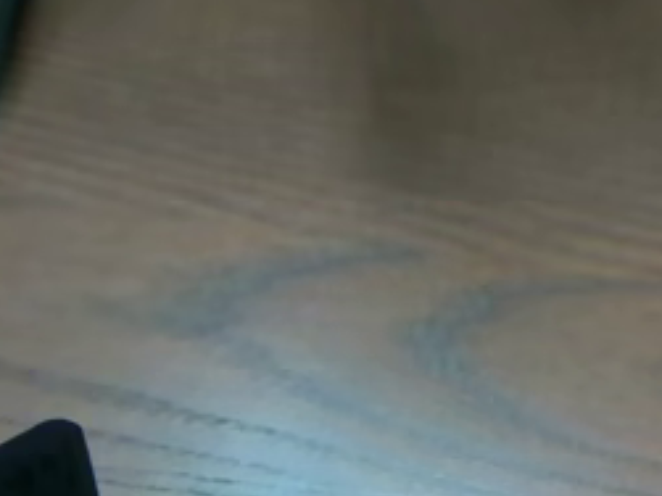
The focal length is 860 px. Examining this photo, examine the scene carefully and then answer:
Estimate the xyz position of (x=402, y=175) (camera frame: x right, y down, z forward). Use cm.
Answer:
(3.0, -3.0, 35.4)

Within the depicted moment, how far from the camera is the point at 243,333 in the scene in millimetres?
357

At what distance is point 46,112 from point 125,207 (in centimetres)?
5.0

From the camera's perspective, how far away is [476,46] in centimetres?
35.4

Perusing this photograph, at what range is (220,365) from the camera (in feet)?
1.17

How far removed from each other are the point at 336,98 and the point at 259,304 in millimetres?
89

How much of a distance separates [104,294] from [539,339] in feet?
0.57

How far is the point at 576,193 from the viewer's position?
34.8cm

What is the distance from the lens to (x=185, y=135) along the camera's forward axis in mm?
362

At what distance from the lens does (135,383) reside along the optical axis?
359mm

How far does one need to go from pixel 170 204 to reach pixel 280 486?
11.9 centimetres

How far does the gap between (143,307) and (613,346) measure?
18.9 cm

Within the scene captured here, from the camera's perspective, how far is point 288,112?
35.9cm

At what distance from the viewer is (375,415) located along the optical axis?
0.35 meters

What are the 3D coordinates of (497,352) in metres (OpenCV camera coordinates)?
(0.068, 0.042, 0.348)

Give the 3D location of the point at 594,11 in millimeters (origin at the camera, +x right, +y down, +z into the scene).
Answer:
(113, -102, 350)

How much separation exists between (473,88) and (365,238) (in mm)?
77

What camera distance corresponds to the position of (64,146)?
0.36 m
